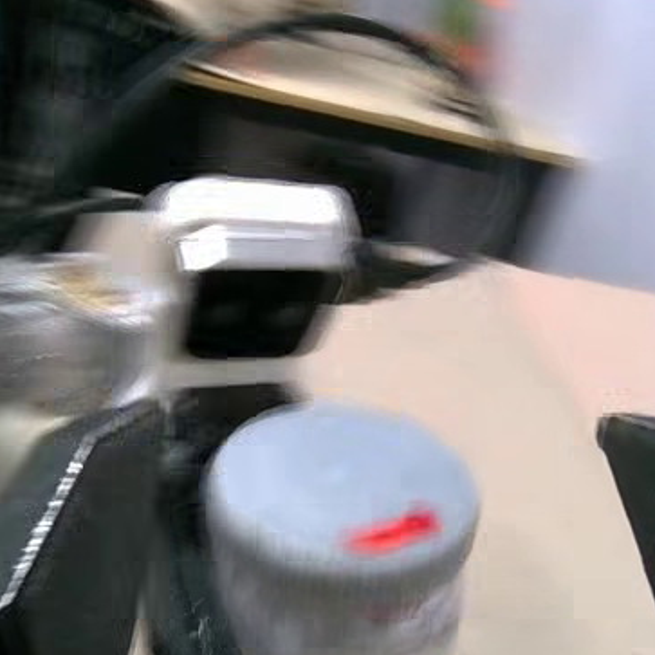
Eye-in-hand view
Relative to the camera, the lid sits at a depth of 12.3 centimetres.
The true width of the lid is 4.8 centimetres.
